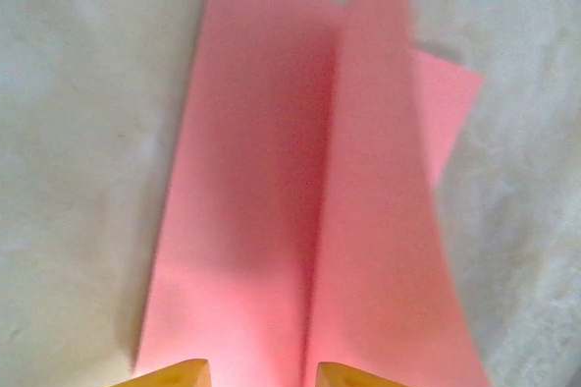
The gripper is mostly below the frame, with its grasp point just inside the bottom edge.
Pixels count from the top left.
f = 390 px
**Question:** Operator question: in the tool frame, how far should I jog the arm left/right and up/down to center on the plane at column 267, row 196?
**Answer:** right by 0.1 centimetres / up by 3.7 centimetres

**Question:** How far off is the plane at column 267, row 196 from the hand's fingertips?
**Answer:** 4.6 centimetres

